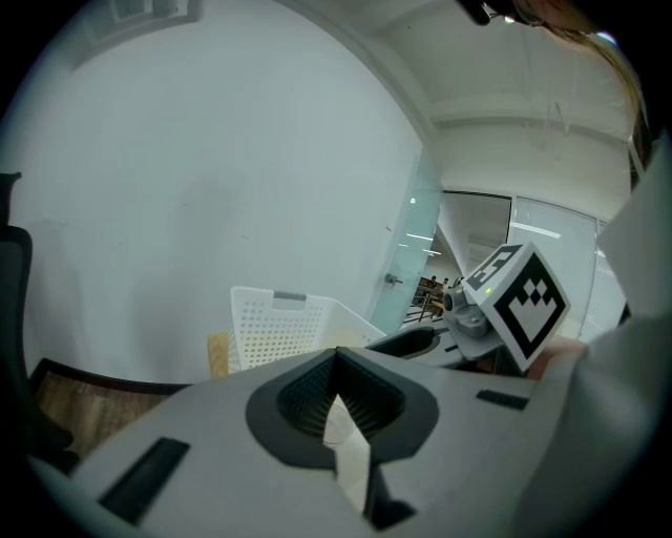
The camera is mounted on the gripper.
Of point (279, 335) and point (245, 171), the one nearer the lens is point (279, 335).
Of the two, the basket at (278, 326) and point (215, 262), the farther is point (215, 262).
From the lens, point (415, 288) is about 181.4 cm away.
